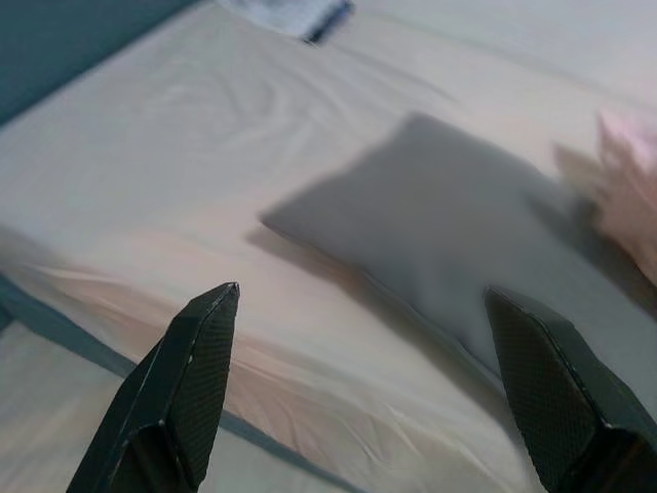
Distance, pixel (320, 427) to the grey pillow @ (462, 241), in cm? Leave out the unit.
22.2

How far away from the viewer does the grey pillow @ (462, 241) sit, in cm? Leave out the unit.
35.5

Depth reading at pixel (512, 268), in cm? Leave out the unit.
34.1

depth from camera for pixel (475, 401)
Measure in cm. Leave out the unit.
37.2

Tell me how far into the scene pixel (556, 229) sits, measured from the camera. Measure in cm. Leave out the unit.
36.2

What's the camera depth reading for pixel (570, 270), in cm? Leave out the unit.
34.1

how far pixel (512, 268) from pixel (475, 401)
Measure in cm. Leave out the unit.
12.5

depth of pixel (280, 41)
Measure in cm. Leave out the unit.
83.6

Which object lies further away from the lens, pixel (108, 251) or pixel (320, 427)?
pixel (108, 251)

